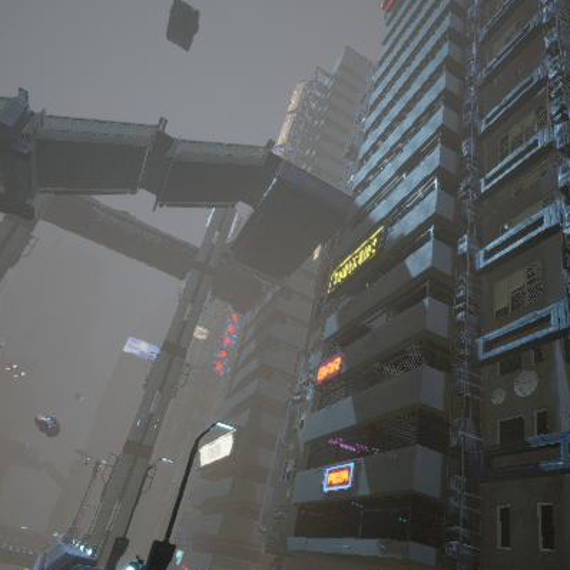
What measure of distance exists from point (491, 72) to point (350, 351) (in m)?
15.5

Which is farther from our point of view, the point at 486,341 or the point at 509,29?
the point at 509,29

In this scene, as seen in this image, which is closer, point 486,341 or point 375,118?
point 486,341

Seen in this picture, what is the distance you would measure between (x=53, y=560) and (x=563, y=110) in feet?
92.5

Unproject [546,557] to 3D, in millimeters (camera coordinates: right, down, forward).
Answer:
(7425, 7739, 11955)

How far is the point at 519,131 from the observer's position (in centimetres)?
2293

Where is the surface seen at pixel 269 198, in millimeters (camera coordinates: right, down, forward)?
(-1003, -5931, 33521)

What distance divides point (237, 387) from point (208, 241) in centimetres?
1537

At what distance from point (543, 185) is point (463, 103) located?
744 centimetres

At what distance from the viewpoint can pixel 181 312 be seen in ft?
138

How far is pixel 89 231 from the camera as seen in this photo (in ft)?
154

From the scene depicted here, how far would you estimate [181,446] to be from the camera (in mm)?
76214

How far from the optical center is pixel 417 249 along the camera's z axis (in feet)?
69.4

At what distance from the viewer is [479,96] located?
80.2ft

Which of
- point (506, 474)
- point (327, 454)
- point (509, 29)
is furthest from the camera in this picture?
point (509, 29)

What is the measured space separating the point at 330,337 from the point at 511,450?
13.5 meters

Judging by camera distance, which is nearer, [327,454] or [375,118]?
[327,454]

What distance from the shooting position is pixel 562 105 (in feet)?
55.9

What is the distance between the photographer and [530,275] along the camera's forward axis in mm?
17844

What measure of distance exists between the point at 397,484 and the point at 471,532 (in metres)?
2.65

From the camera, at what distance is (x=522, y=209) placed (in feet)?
65.3

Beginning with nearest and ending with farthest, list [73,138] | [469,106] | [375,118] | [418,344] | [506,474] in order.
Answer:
1. [506,474]
2. [418,344]
3. [469,106]
4. [73,138]
5. [375,118]

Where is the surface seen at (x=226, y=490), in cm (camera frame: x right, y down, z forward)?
(-476, 1706, 3619)
